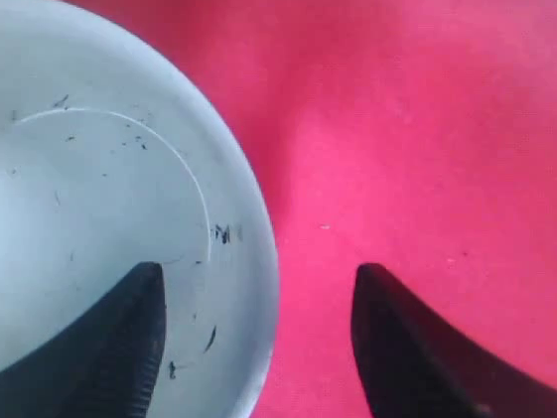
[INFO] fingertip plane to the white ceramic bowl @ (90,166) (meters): 0.047
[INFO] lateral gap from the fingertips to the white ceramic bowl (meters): 0.054 to the left
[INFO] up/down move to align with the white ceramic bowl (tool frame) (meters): 0.017 up
